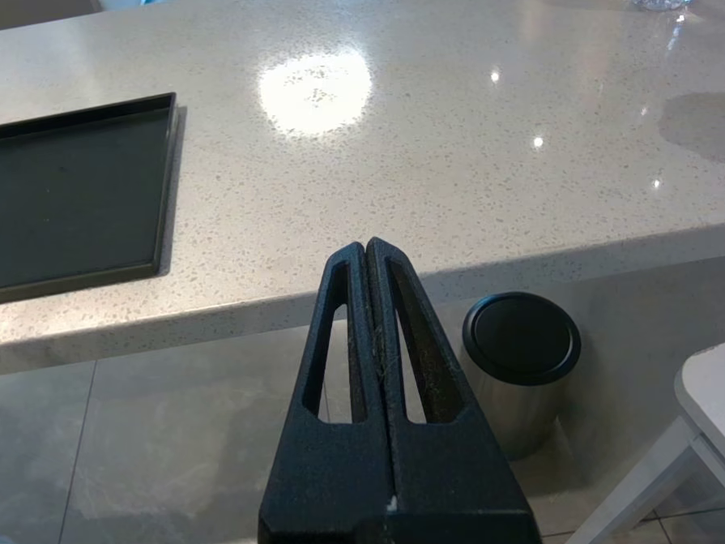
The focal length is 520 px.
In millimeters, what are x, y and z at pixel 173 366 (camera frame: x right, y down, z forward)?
(-473, 236, 1271)

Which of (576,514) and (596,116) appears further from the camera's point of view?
(576,514)

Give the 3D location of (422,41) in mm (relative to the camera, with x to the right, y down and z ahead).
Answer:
(65, -254, 588)

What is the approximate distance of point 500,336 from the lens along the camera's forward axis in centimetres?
94.2

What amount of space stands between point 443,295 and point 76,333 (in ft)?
0.857

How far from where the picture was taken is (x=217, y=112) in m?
0.524

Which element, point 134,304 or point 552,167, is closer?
point 134,304

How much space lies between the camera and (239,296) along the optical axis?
361mm

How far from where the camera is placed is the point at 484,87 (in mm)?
517

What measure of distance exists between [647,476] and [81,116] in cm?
68.0

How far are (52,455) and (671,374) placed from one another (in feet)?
4.032

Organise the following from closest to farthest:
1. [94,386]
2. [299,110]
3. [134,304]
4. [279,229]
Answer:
1. [134,304]
2. [279,229]
3. [299,110]
4. [94,386]

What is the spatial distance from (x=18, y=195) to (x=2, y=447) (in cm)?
99.7

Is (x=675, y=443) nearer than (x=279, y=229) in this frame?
No

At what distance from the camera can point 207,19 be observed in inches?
26.77

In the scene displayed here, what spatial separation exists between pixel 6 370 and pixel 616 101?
1.808 feet

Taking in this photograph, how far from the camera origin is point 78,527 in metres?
1.031

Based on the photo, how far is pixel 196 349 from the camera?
4.268 feet

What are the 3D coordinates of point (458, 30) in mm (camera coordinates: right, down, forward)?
(107, -270, 597)

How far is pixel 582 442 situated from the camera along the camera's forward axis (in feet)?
3.373

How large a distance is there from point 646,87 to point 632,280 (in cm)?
37.7

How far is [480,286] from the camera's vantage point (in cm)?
38.3

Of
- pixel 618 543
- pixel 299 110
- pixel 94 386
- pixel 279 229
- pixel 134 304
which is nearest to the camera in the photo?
pixel 134 304
